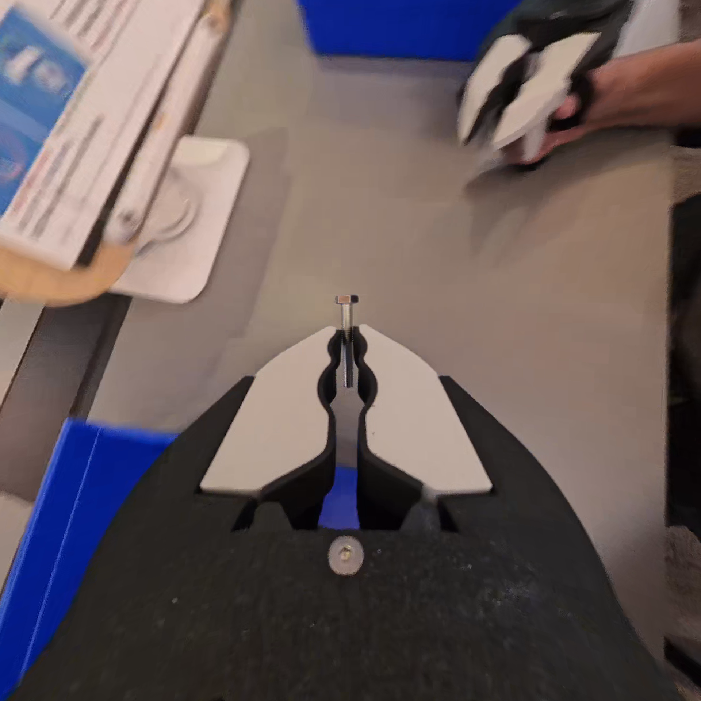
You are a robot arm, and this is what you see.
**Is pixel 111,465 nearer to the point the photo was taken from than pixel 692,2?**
yes

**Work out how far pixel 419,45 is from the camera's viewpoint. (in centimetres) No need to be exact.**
37 cm

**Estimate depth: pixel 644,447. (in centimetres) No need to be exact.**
26 cm

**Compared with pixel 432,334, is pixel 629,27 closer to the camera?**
no

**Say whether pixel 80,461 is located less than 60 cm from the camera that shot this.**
yes

